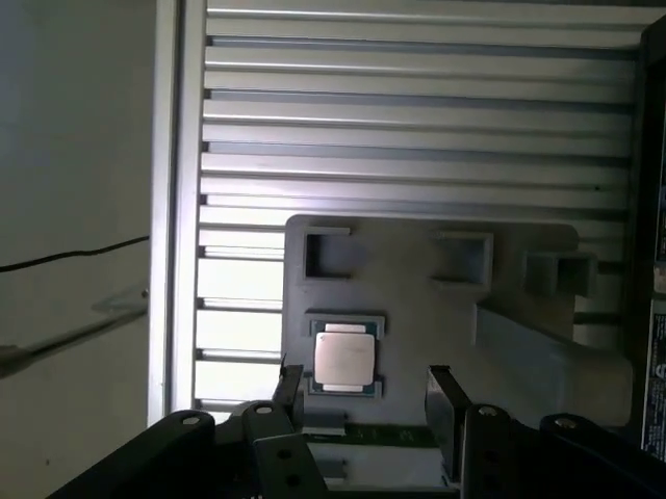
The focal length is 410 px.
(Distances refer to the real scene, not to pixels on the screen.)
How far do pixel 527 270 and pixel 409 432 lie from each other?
5.81 inches

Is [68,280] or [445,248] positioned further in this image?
[68,280]

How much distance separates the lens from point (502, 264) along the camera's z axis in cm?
30.4

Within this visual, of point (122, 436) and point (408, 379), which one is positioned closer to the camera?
point (408, 379)

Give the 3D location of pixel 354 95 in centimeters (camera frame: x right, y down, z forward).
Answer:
(1.5, -12.0, 30.8)

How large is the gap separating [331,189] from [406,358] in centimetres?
13.8

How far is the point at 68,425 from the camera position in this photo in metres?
1.183

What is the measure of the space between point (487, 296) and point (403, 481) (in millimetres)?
155

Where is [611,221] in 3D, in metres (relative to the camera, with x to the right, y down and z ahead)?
(0.209, -0.025, 0.308)

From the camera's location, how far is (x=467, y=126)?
307 millimetres

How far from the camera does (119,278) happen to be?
45.64 inches

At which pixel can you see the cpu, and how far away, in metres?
(344, 358), 0.292 metres

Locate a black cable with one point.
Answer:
(73, 254)

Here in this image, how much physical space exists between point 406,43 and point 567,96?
12.7 cm

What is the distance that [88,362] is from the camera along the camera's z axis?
1.169 m

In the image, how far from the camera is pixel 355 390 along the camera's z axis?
0.297 m

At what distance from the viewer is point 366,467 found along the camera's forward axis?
0.311 meters

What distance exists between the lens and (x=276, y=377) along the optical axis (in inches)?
12.43

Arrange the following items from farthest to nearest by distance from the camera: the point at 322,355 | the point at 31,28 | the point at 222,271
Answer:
the point at 31,28, the point at 222,271, the point at 322,355
